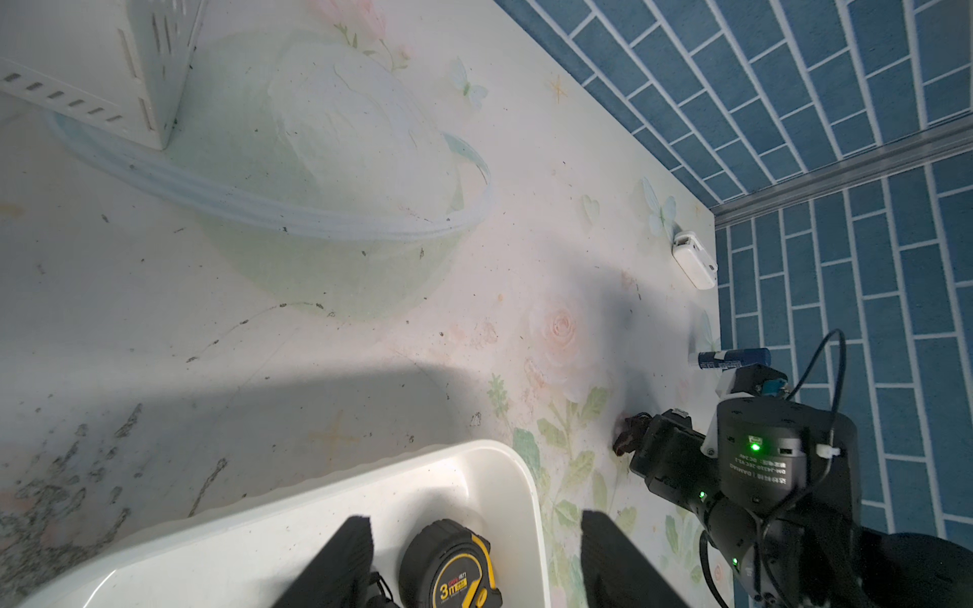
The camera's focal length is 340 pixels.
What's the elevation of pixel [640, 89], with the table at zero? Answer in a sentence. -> Relative to the table, the height of pixel [640, 89] is 2.4 cm.
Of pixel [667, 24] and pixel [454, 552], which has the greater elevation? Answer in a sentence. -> The one that's higher is pixel [667, 24].
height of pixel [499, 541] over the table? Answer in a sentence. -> Relative to the table, the height of pixel [499, 541] is 2.9 cm.
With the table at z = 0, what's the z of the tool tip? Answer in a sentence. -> The tool tip's height over the table is 15.3 cm.
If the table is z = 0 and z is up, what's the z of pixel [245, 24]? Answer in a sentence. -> Pixel [245, 24] is 0.0 cm above the table.
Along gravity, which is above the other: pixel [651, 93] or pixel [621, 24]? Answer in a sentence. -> Of pixel [651, 93] and pixel [621, 24], pixel [621, 24] is higher.
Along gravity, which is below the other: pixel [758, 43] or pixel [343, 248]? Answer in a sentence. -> The one that's lower is pixel [343, 248].
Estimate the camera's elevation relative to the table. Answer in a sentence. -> The lens's height over the table is 23.4 cm.
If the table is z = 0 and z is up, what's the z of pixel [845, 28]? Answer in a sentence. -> Measured up from the table, pixel [845, 28] is at 21.2 cm.
